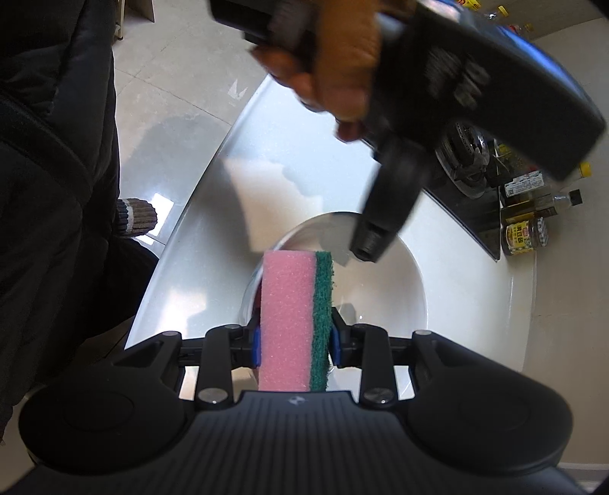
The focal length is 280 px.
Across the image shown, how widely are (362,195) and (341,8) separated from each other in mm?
254

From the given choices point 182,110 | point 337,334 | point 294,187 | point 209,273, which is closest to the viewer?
point 337,334

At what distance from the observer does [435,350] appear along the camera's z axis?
0.08 m

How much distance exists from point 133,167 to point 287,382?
122.6 centimetres

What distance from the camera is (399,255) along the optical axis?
0.24m

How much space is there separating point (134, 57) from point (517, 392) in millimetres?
1739

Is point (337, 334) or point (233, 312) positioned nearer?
point (337, 334)

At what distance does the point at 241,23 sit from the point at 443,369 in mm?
165

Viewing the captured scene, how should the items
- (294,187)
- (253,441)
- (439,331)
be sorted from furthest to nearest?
(439,331) → (294,187) → (253,441)

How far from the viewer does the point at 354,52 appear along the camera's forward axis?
0.09 metres

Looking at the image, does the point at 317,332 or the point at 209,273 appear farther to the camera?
the point at 209,273

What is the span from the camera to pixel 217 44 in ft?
4.20

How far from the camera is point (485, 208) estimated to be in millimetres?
459

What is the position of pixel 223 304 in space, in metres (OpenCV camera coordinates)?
(-0.065, 0.046, 0.232)

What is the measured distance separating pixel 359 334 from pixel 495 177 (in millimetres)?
520

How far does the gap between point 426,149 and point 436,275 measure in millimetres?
308

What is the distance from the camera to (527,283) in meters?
0.45

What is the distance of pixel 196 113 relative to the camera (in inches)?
46.46

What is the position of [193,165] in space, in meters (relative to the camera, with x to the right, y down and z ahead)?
(-0.472, -0.373, 1.159)

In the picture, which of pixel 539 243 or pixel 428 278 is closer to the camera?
pixel 428 278

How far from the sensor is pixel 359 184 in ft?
1.05

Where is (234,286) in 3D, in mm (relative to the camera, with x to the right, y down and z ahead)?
(-57, 31, 239)

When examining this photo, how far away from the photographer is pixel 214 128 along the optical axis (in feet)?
4.00
